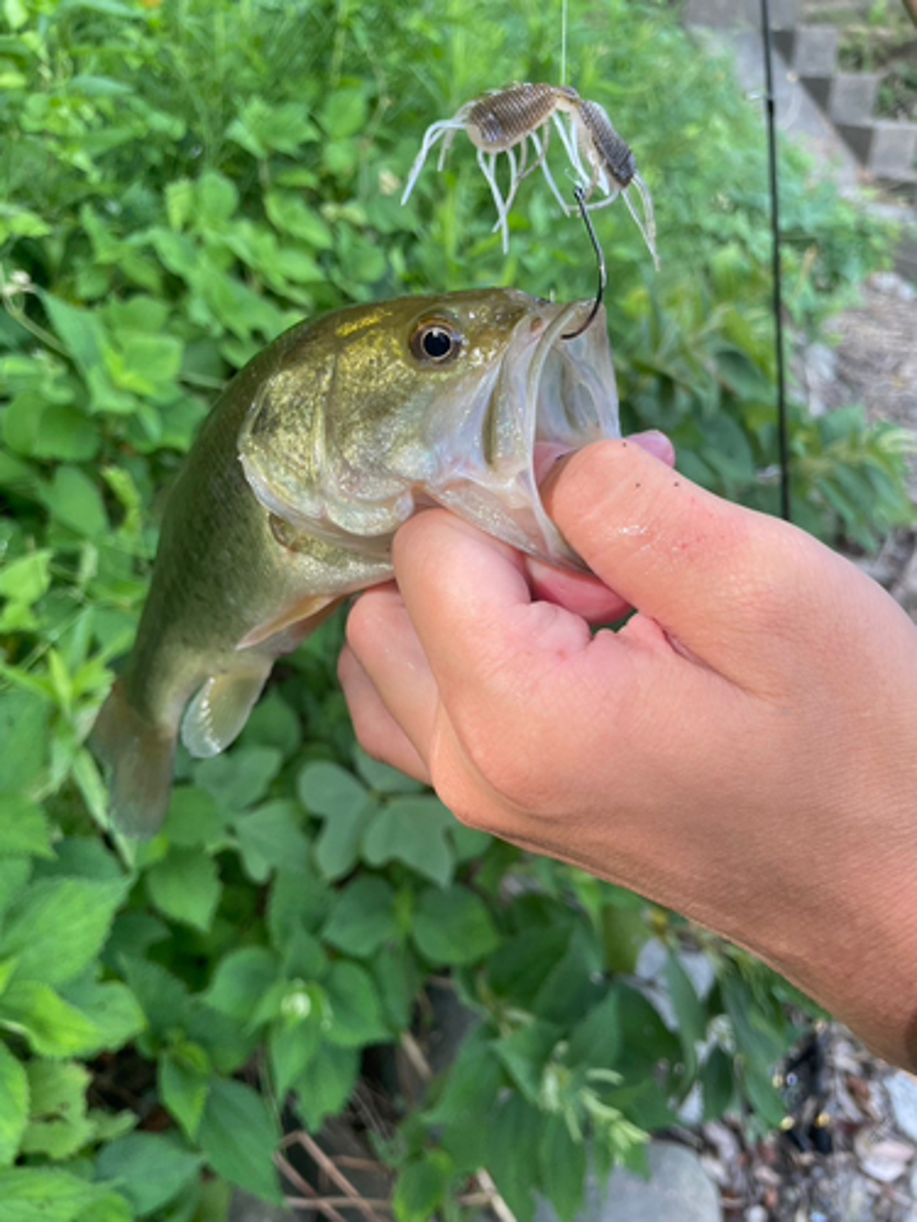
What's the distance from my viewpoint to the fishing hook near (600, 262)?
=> approximately 29.9 centimeters
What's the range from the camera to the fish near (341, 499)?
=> approximately 39.0 centimeters
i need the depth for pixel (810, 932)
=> approximately 33.4 centimeters
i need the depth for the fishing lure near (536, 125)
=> approximately 29.3 centimeters
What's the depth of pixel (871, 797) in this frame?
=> approximately 31.1 centimeters
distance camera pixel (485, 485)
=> approximately 35.2 centimeters
